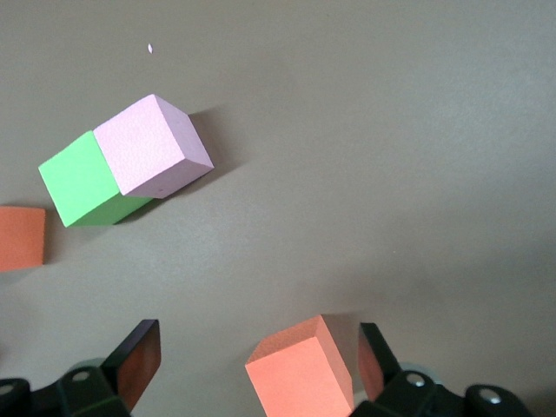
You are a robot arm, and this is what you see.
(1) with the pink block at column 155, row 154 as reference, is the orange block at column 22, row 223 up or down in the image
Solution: down
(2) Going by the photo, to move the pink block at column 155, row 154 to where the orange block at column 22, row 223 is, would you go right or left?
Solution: left
